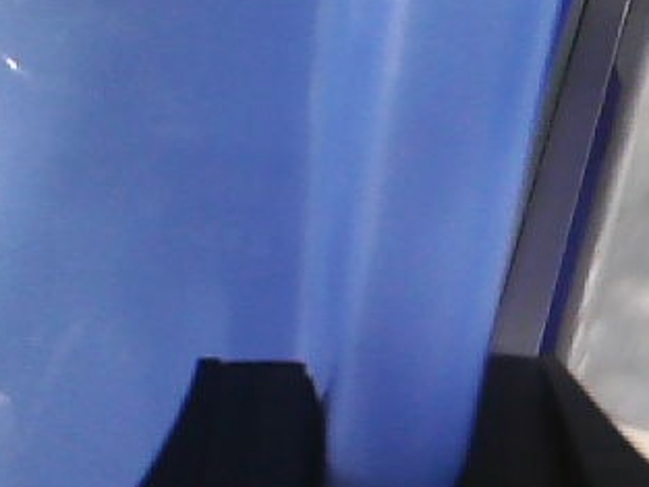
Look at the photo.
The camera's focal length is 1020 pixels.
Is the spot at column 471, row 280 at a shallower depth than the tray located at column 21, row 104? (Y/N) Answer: Y
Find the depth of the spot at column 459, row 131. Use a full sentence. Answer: The camera is separated from the spot at column 459, row 131 by 0.100m.
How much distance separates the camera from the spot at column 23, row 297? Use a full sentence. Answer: From the look of it, the spot at column 23, row 297 is 0.207m from the camera.
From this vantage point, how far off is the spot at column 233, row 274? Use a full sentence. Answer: The depth of the spot at column 233, row 274 is 0.206m.
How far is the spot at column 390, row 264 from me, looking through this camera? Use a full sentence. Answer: The camera is separated from the spot at column 390, row 264 by 0.100m.
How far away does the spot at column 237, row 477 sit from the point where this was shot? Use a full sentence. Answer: Along the camera's viewing axis, the spot at column 237, row 477 is 0.088m out.
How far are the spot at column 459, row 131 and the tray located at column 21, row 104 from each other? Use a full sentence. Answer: In the real scene, the spot at column 459, row 131 and the tray located at column 21, row 104 are separated by 0.139m, point to point.
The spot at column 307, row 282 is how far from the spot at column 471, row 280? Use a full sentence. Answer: The spot at column 471, row 280 and the spot at column 307, row 282 sit about 0.107m from each other.
